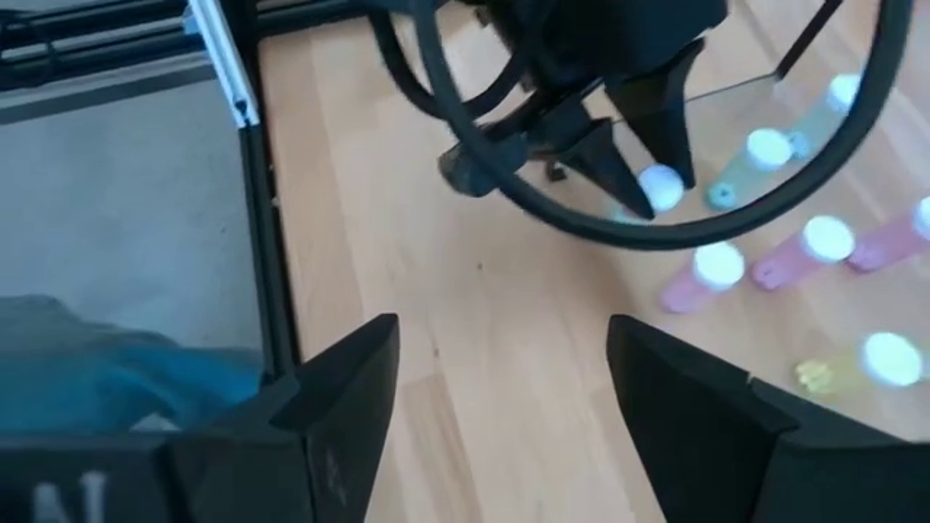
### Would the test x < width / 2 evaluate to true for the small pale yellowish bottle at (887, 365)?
No.

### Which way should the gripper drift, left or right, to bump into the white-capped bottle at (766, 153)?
Right.

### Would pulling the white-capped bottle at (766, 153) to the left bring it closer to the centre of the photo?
Yes.

